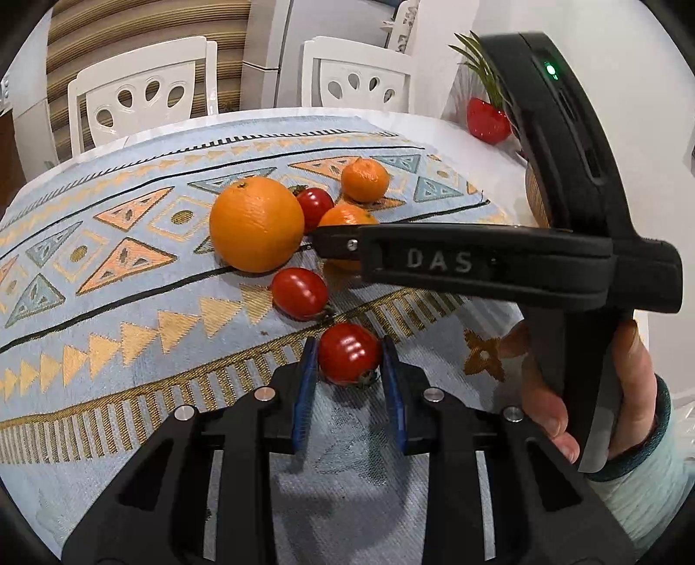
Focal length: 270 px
Question: I'm trying to tell which is farther from the camera, pixel (432, 174) or pixel (322, 233).
a: pixel (322, 233)
b: pixel (432, 174)
Answer: b

Question: Distance of pixel (359, 220) from the lens?
a: 23 mm
b: 157 mm
c: 44 mm
d: 83 mm
Answer: b

Question: how far away is pixel (449, 84) from pixel (359, 220)
a: 1149 mm
b: 1712 mm
c: 771 mm
Answer: c

Question: depth from camera for pixel (245, 59)
a: 683 mm
b: 967 mm
Answer: b

Question: For this image, determine the depth of pixel (497, 410).
a: 235 mm
b: 131 mm
c: 73 mm
Answer: b

Question: Is pixel (398, 241) less than 100 mm away from where the picture was taken?
a: No
b: Yes
Answer: b

Question: How much is the distance from pixel (245, 59) to pixel (322, 233)?
a: 1040 mm
b: 1471 mm
c: 736 mm
d: 2079 mm
Answer: b

Question: What's the depth to pixel (449, 84)?
a: 609 mm
b: 936 mm
Answer: a

